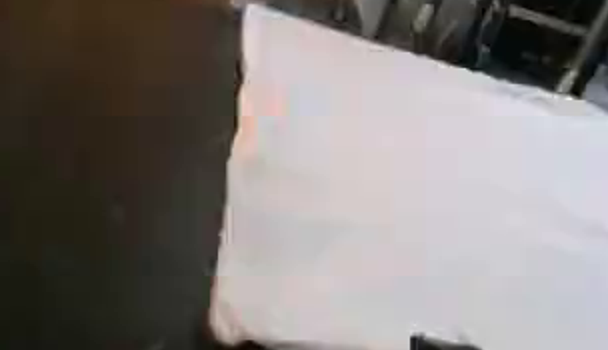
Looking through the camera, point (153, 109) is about 43.9 centimeters away.
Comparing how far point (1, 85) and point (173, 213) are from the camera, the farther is point (1, 85).
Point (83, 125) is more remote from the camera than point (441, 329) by 7.4 centimeters.
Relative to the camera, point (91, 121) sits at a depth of 40.3 centimeters.
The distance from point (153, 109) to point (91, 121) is 4.9 centimeters.
